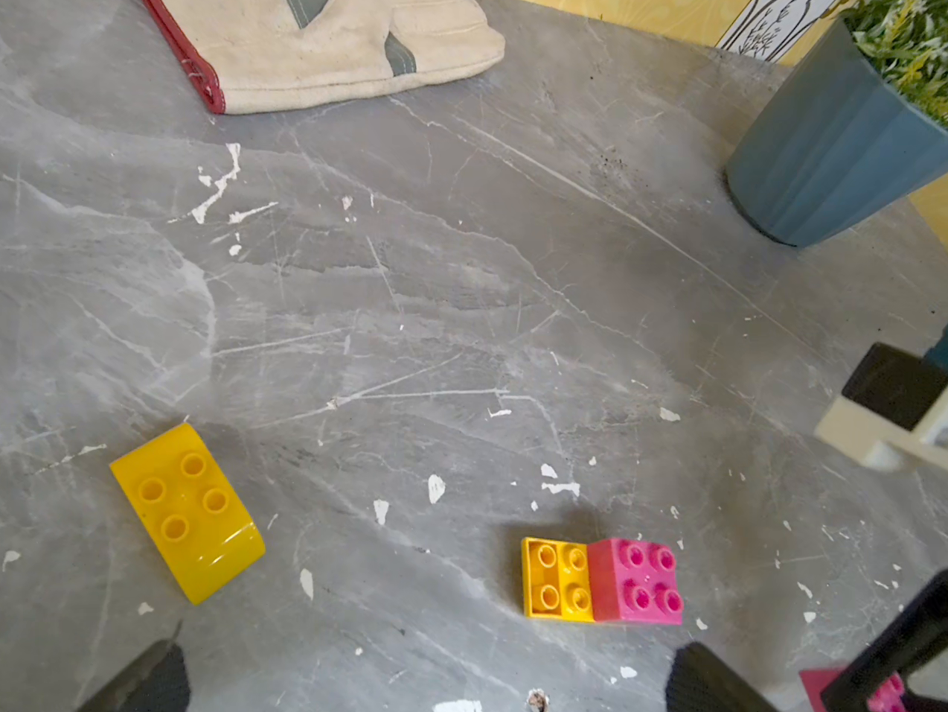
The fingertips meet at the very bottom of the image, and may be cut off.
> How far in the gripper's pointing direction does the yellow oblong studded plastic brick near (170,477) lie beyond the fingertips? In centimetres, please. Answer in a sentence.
The gripper's remaining advance to be level with the yellow oblong studded plastic brick near (170,477) is 9.5 cm.
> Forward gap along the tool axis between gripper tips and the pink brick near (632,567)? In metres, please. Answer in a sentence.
The gripper's remaining advance to be level with the pink brick near (632,567) is 0.096 m.
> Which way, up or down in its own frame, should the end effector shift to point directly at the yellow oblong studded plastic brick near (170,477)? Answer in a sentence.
In the gripper's frame, pointing straight at the yellow oblong studded plastic brick near (170,477) requires the gripper to move down.
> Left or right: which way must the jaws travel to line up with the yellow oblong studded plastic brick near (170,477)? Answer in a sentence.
The lateral correction needed for the yellow oblong studded plastic brick near (170,477) is to the left.
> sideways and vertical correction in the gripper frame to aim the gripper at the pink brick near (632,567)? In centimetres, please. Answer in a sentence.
To line the gripper up with the pink brick near (632,567) in its own frame, it should move 9.1 cm right and 7.3 cm down.
